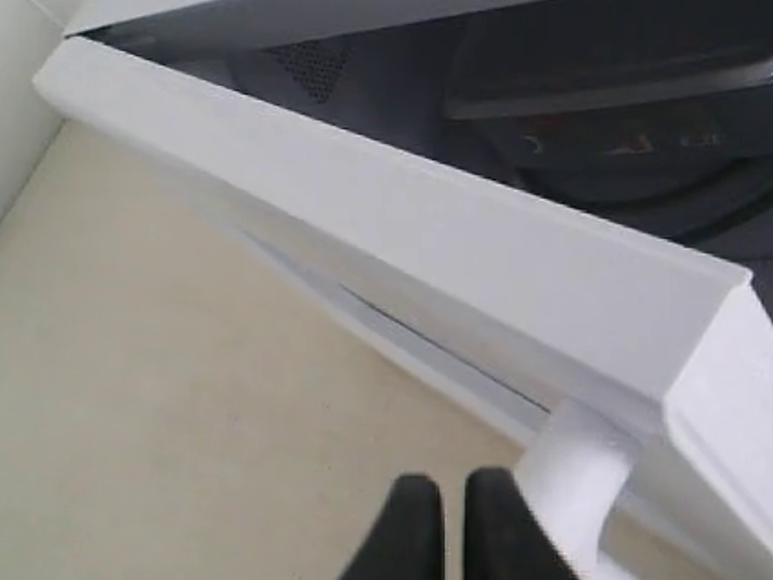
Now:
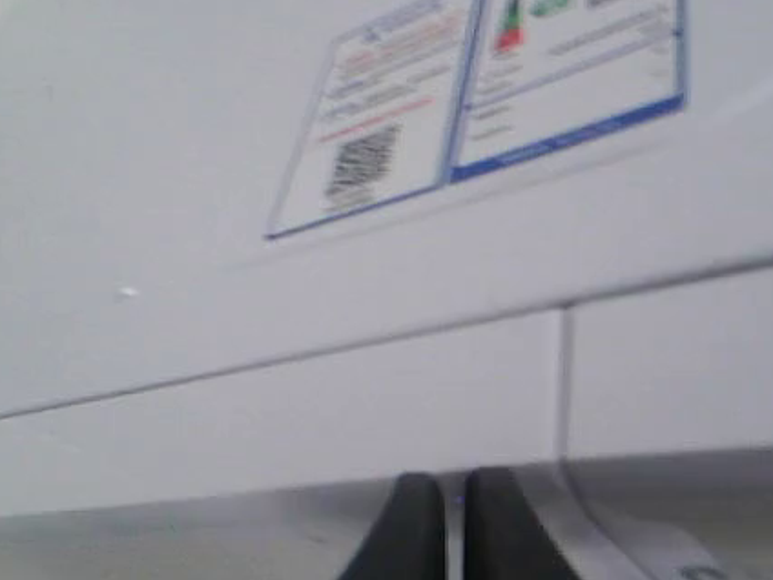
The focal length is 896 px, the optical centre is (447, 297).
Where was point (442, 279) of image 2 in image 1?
out of view
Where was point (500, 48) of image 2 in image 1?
out of view
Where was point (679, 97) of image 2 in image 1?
out of view
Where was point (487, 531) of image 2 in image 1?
on the gripper
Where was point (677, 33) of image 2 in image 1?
out of view
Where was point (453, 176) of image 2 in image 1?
out of view
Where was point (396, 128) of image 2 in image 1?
out of view
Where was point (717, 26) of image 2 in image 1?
out of view
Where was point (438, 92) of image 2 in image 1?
out of view
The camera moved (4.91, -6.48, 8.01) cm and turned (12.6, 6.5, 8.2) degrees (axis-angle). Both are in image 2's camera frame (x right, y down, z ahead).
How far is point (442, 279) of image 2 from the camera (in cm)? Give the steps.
In image 1: out of view, so can't triangulate
Depth by eye ≈ 15.5 cm
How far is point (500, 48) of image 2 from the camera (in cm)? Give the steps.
In image 1: out of view, so can't triangulate
Depth by eye ≈ 18.9 cm
